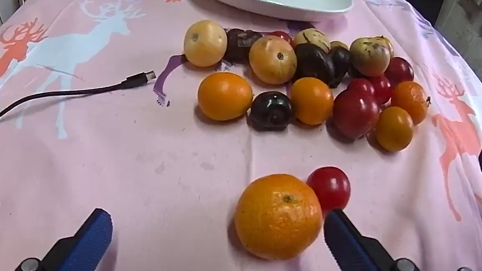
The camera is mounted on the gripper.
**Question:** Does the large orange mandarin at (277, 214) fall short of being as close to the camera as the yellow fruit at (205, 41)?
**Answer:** no

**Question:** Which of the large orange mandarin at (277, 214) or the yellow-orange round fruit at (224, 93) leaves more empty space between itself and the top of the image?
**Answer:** the large orange mandarin

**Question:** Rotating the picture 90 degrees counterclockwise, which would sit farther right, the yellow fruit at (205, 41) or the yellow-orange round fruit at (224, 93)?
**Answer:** the yellow-orange round fruit

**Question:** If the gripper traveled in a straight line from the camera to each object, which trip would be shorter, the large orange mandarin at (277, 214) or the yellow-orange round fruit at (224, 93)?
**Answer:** the large orange mandarin

